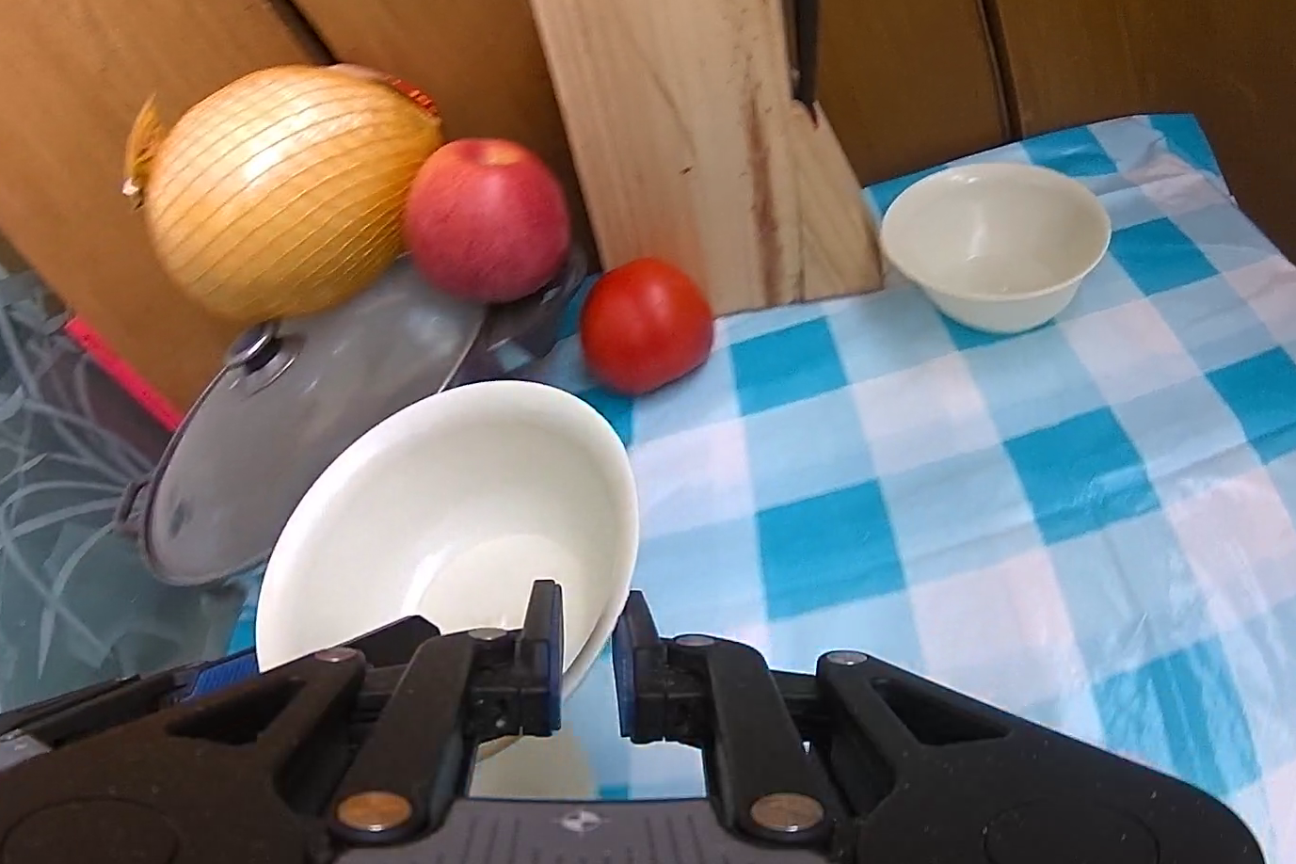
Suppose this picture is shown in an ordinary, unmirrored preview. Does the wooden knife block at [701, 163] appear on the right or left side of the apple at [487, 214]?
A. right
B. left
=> A.
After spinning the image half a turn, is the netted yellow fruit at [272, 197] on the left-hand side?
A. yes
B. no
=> B.
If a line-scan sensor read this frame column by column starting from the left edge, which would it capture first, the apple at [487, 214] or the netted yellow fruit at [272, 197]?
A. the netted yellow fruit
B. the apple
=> A.
